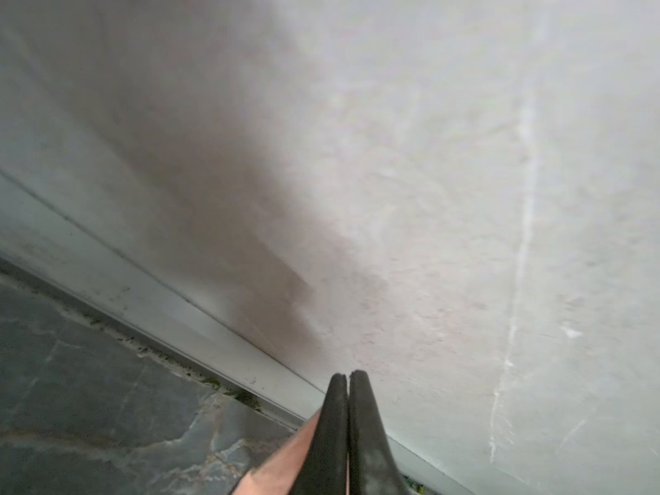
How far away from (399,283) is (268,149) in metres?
0.07

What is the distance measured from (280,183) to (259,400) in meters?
0.11

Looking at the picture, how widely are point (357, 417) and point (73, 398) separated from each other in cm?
9.0

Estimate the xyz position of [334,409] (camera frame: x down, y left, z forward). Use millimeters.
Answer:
(42, -2, 79)

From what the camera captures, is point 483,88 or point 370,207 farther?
point 370,207

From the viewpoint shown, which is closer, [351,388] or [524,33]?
[524,33]

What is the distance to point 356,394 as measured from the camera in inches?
3.00

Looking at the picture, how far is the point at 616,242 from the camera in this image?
0.257ft

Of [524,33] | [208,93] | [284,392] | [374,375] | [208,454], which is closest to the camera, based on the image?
[524,33]

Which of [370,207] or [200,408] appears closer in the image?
[370,207]

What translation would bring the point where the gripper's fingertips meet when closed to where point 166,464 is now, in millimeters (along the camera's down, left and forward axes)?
(27, 66, 14)

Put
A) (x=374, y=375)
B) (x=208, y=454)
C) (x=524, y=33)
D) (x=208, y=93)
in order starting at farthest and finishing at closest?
(x=374, y=375), (x=208, y=454), (x=208, y=93), (x=524, y=33)

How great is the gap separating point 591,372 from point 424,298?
0.326 feet

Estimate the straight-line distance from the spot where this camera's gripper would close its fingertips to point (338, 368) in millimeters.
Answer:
95

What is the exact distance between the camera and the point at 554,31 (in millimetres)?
49

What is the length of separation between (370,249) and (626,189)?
0.07 m

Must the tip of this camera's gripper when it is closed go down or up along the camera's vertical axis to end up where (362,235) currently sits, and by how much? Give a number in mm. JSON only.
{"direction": "up", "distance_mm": 52}

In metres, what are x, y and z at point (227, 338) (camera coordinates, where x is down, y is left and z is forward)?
(0.042, 0.050, 0.142)

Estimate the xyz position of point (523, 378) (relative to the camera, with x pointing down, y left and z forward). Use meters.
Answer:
(0.067, -0.106, 0.147)

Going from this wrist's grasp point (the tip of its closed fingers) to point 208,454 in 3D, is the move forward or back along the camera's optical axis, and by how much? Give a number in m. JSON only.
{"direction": "forward", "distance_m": 0.026}

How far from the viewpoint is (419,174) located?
2.96 inches

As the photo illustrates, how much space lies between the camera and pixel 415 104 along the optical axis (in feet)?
0.21

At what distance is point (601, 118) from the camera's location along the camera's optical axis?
0.06 meters

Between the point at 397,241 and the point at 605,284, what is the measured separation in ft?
0.24

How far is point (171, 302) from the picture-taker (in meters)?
0.12

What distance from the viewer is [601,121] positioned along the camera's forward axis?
0.190 feet

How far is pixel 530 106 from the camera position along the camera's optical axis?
59mm
